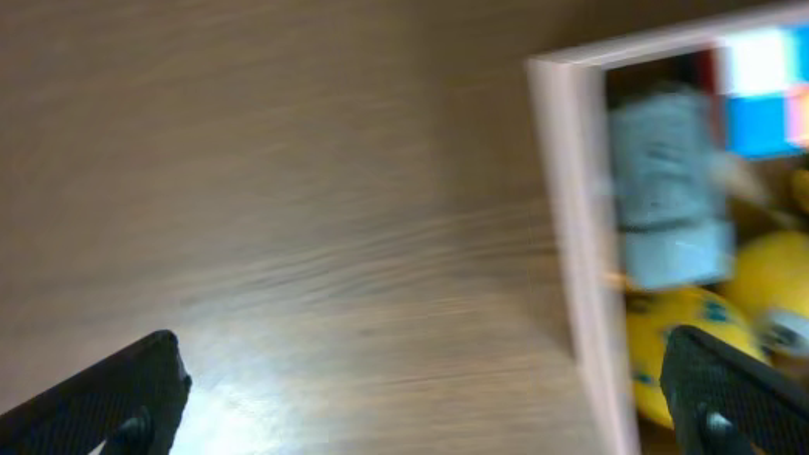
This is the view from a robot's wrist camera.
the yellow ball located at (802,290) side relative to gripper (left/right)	Right
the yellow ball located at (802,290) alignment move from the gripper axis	Right by 16.6 cm; down by 7.0 cm
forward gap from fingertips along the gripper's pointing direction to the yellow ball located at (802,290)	10.7 cm
